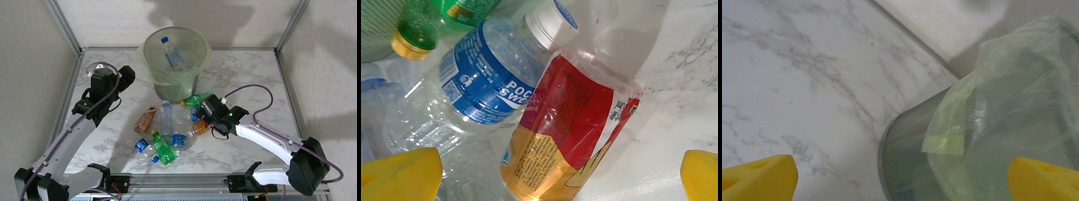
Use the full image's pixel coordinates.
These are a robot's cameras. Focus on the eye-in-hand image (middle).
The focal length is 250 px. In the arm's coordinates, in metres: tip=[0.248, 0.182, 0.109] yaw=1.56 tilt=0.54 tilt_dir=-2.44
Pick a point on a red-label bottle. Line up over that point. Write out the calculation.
Red-label bottle: pixel (566, 134)
Where the gripper would land: (588, 133)
Offset right in the image ≈ -0.012 m
Offset up in the image ≈ -0.001 m
Image right, in the arm's axes = (cos(yaw), sin(yaw)) = (cos(1.56), sin(1.56)) = (0.011, 1.000)
Image up, in the arm's axes = (-sin(yaw), cos(yaw)) = (-1.000, 0.011)
Move = offset right × image right + offset up × image up = -0.012 × (0.011, 1.000) + (-0.001) × (-1.000, 0.011) = (0.001, -0.012) m
Goal = tip + move = (0.248, 0.182) + (0.001, -0.012) = (0.249, 0.170) m
Length of the move = √(0.001² + (-0.012)²) = 0.012 m
Already lined up (within 0.02 m)? 0.012 < 0.02, so yes
